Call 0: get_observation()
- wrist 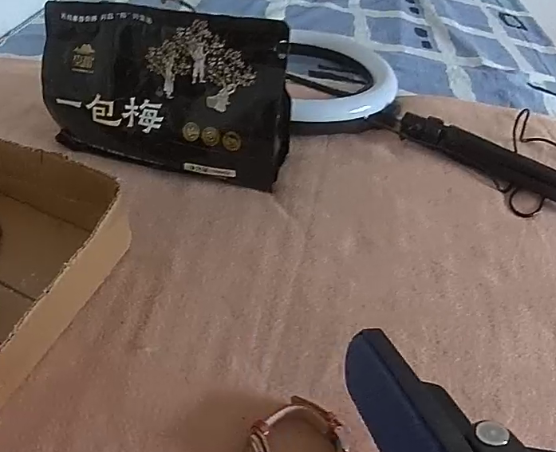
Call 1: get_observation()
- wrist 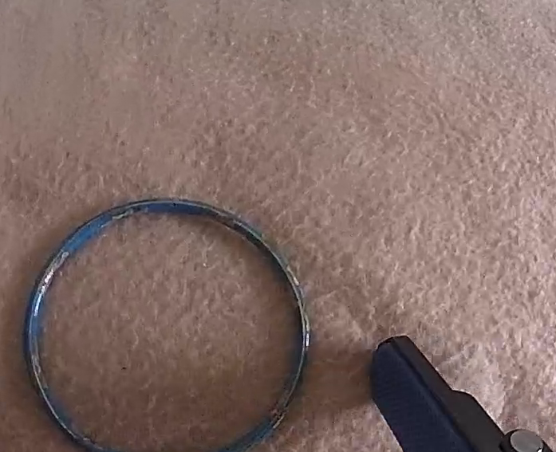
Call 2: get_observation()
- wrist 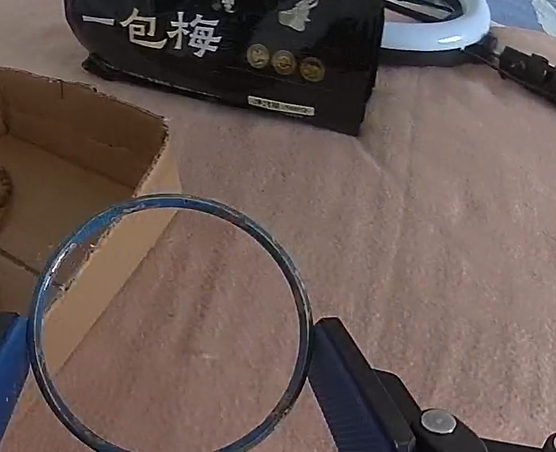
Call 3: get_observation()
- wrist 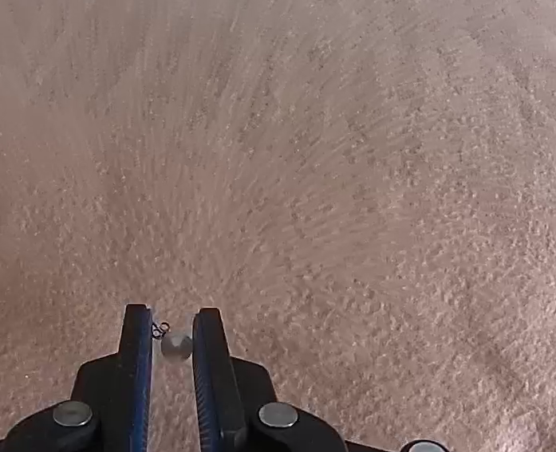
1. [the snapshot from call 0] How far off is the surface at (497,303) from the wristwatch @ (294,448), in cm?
Around 20 centimeters.
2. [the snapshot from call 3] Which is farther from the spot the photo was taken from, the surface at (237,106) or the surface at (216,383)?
The surface at (237,106).
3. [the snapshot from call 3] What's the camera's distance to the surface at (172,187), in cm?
Around 17 centimeters.
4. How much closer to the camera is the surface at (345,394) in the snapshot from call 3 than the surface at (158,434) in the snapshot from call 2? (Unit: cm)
7 centimeters.
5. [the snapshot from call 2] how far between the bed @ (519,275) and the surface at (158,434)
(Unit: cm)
Around 22 centimeters.
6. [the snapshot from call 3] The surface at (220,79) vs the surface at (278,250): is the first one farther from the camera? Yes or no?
Yes.
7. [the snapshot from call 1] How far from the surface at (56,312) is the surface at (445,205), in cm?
Around 11 centimeters.
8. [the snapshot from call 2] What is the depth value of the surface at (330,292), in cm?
Around 27 centimeters.
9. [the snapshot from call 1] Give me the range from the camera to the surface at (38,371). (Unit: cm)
Around 11 centimeters.
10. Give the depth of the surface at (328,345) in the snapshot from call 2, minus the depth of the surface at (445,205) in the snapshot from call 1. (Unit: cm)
-3 centimeters.
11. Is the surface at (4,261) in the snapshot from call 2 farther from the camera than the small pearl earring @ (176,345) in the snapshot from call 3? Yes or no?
Yes.
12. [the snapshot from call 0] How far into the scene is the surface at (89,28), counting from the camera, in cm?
Around 39 centimeters.
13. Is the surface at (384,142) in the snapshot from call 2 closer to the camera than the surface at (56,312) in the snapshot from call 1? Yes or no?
No.
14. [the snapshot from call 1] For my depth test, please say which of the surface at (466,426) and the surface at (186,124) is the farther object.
The surface at (186,124).
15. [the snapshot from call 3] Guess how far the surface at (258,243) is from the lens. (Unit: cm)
Around 17 centimeters.
